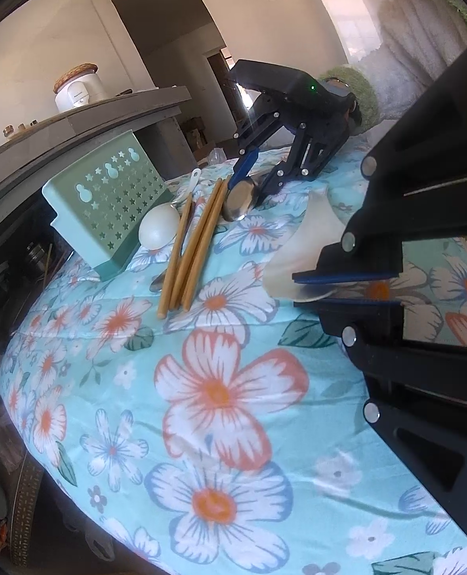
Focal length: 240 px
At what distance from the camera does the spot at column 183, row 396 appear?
0.109 metres
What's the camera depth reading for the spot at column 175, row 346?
0.133 metres
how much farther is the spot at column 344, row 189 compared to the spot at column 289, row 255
0.057 metres
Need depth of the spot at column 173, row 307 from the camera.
0.164 metres
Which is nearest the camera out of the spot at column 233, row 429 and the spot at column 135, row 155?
The spot at column 233, row 429
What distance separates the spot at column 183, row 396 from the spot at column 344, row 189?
0.217 metres
